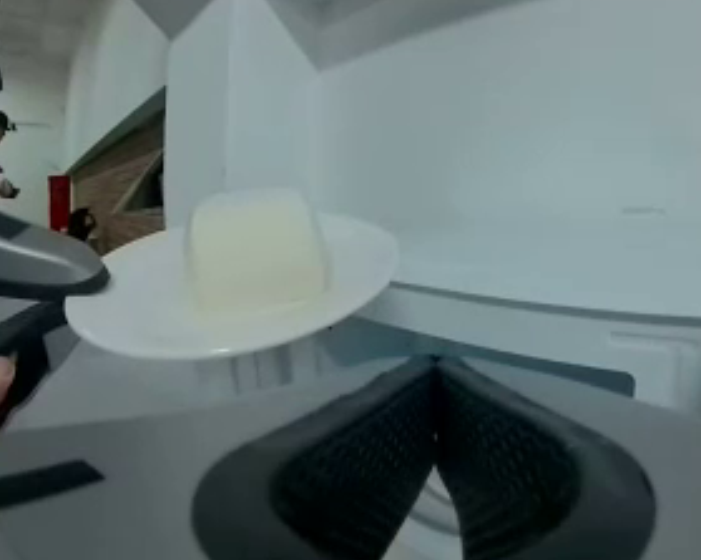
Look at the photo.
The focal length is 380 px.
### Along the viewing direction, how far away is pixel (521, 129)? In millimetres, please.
413

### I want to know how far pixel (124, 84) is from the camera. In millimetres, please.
1472

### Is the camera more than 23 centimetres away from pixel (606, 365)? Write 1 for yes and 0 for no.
0

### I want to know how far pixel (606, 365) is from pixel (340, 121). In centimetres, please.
62.1

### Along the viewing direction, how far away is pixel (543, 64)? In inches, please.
14.4

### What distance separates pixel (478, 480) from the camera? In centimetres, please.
9.9

